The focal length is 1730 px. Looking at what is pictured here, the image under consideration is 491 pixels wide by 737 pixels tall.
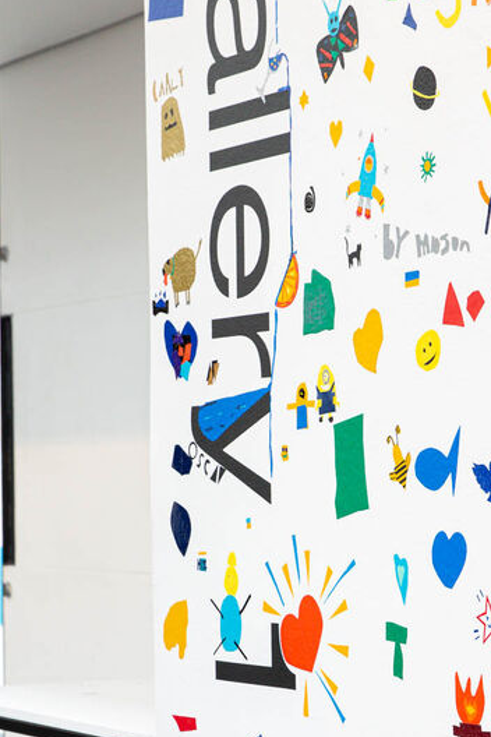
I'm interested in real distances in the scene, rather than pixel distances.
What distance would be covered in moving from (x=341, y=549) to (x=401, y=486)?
169mm

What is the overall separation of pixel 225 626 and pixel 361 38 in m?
0.94

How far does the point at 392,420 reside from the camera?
243 centimetres

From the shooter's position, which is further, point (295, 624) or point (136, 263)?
point (136, 263)

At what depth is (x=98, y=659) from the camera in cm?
612

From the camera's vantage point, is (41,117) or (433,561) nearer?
(433,561)

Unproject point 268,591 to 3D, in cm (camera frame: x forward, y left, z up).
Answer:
(268, -4, -35)

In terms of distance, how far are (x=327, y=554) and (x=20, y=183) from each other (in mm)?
4336

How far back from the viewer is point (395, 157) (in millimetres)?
2452

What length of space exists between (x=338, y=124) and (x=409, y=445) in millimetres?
502

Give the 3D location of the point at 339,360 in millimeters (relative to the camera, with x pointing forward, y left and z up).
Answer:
(2547, -138, 11)

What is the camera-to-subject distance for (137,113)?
6136mm

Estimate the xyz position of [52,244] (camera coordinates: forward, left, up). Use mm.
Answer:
(6520, 710, 450)

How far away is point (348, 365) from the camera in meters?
2.53

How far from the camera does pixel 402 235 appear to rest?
2433mm

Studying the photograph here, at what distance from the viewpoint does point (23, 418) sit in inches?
260

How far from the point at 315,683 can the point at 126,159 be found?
3.85 m

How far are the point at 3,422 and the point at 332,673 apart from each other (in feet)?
14.0

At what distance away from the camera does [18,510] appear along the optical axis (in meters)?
6.63

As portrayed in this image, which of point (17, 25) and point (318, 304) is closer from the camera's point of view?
point (318, 304)

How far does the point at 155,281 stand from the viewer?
301 centimetres
